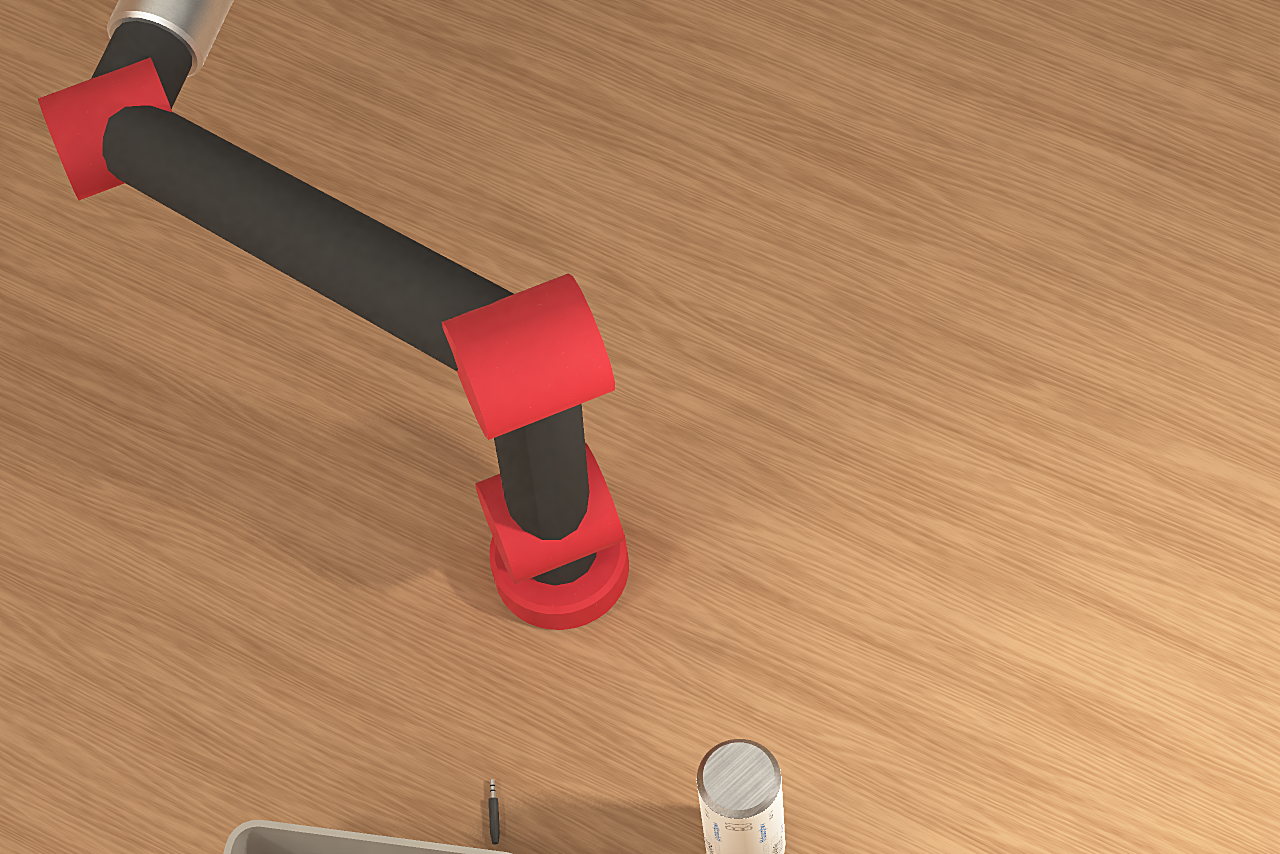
The distance between the lens and the plug seen at (x=494, y=814) is 6.2ft.
The spot at (x=499, y=593) is at a depth of 6.4ft.
The distance between the lens and the can seen at (x=741, y=799) is 5.7ft.
The spot at (x=777, y=846) sits 6.0ft from the camera.
Along the camera's viewing axis, the spot at (x=225, y=211) is 5.7ft out.
